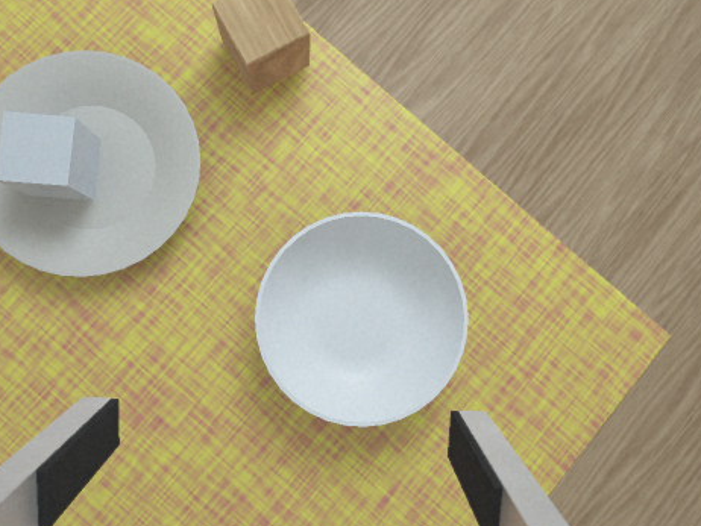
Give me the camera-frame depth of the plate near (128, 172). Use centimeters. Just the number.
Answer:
42.4
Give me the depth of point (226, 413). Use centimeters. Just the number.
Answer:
41.7
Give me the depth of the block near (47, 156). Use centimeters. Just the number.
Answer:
37.1
